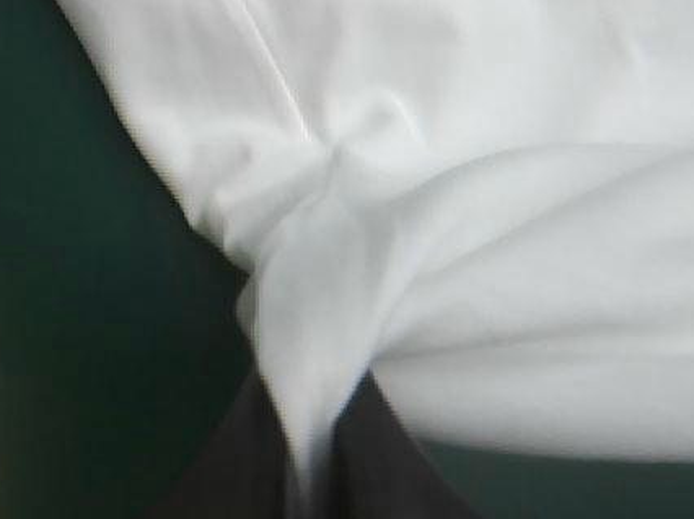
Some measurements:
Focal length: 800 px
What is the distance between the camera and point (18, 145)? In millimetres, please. about 230 mm
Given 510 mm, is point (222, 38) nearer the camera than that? yes
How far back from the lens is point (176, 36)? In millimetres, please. about 216 mm
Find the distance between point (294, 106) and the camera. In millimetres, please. about 218 mm
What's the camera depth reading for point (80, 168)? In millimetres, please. about 232 mm
